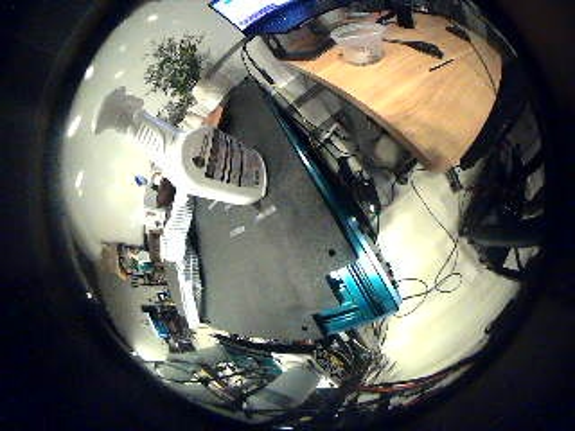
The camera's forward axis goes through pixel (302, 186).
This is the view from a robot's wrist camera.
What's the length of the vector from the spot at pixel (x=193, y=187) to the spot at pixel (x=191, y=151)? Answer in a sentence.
The segment joining the spot at pixel (x=193, y=187) and the spot at pixel (x=191, y=151) has a length of 4.0 centimeters.
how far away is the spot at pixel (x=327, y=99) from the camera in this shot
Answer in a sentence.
The spot at pixel (x=327, y=99) appears at a camera distance of 88.5 centimeters.
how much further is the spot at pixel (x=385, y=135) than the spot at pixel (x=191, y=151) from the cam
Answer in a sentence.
The extra depth of the spot at pixel (x=385, y=135) over the spot at pixel (x=191, y=151) is 82.1 centimeters.
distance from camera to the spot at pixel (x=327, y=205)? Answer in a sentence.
The spot at pixel (x=327, y=205) has a depth from the camera of 17.6 centimeters.
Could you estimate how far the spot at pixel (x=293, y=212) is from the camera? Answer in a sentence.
The camera is separated from the spot at pixel (x=293, y=212) by 19.0 centimeters.
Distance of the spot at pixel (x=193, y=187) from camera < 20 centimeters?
yep
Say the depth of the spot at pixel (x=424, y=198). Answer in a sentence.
The depth of the spot at pixel (x=424, y=198) is 72.6 centimeters.
